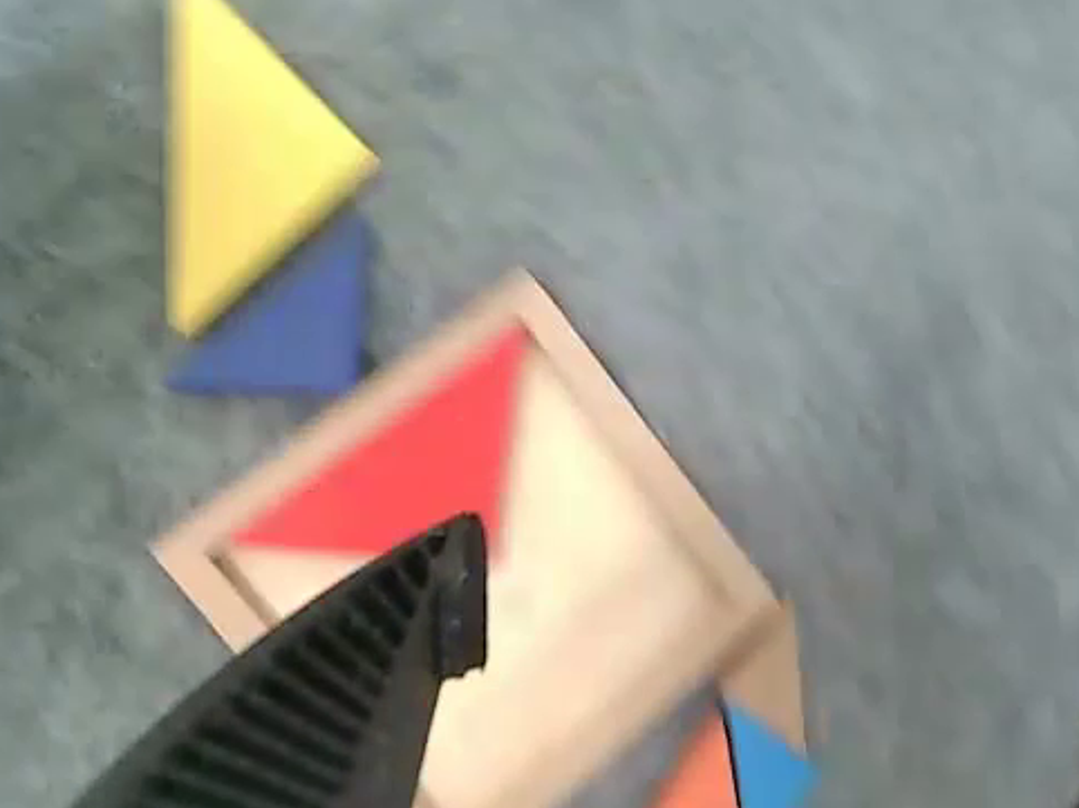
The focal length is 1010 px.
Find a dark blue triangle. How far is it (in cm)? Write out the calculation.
Position in the image: (278, 330)
Edge pixels: (256, 289), (345, 390)
Size in the image = sqrt((345 - 256)**2 + (390 - 289)**2) = 135 px
Real size ~ 3.6 cm
Distance from the camera = focal length * real size / size in the image = 1010 * 3.6 / 135 = 26.9 cm
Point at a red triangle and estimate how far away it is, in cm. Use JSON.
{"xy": [388, 462], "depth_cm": 27.0}
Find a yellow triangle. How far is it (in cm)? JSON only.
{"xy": [247, 160], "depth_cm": 27.0}
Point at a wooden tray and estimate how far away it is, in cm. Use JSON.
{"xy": [589, 623], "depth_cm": 28.7}
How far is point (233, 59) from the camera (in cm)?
27.0
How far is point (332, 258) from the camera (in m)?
0.274
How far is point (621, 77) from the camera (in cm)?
30.0
